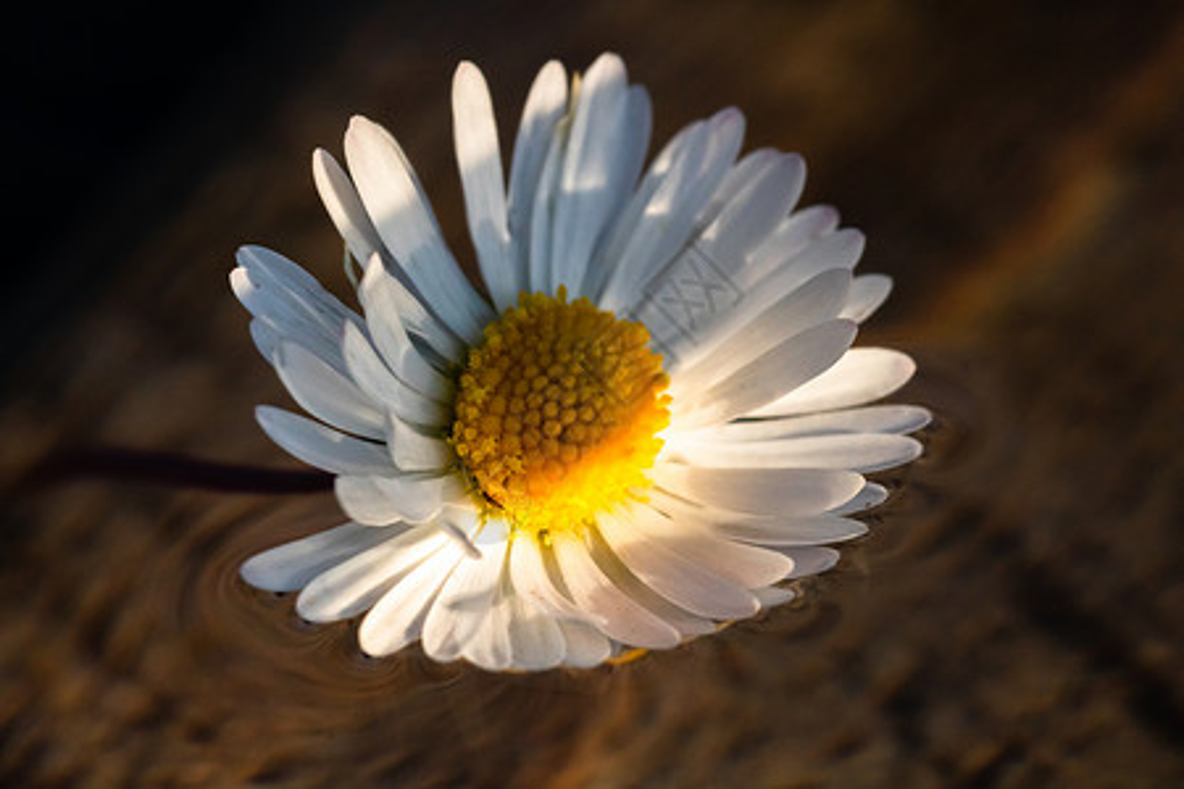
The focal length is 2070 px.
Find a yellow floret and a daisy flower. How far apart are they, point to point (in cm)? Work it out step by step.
Yellow floret: pixel (559, 414), depth ≈ 6.9 cm
Daisy flower: pixel (574, 387), depth ≈ 6.9 cm
Gap across the image ≈ 0.1 cm
Depth gap = 6.9 - 6.9 = 0.0 cm
Straight-line distance = √(gap across the image² + depth gap²) = √(0.1² + 0.0²) = 0.1 cm
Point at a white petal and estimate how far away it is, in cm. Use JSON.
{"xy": [819, 424], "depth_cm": 7.3}
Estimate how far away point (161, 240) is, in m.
0.08
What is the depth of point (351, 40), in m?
0.09
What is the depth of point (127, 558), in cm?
7.5
